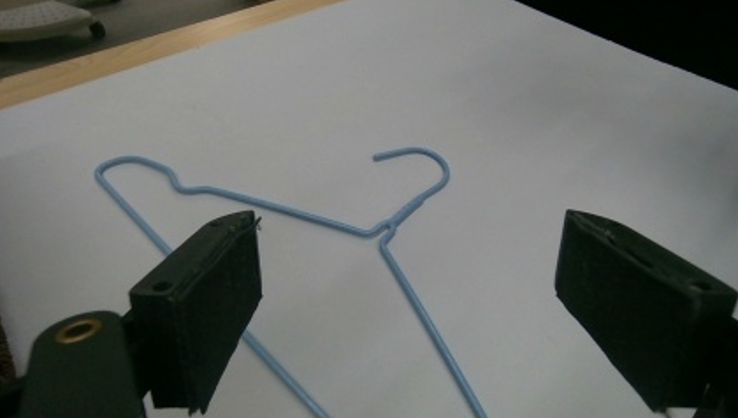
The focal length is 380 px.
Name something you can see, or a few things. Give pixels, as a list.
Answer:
- hanger [348, 227]

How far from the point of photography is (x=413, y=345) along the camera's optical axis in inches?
8.53

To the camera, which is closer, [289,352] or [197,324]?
[197,324]

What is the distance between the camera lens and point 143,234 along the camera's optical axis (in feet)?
0.837

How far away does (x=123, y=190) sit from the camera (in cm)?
27.8

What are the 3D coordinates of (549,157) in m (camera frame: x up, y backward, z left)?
(0.044, -0.322, -0.152)

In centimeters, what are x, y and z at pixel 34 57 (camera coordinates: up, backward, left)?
(57.4, -143.2, 126.4)

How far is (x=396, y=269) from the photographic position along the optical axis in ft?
0.803

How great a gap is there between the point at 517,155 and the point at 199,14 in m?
1.833

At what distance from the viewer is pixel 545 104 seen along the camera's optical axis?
36.8 centimetres

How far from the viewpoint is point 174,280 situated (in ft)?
0.212

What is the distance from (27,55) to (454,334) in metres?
1.931

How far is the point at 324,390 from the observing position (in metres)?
0.199

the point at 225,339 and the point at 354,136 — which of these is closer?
the point at 225,339

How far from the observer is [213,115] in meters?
0.336

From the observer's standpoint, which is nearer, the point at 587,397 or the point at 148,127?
the point at 587,397

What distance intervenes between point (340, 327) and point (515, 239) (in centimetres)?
13.6
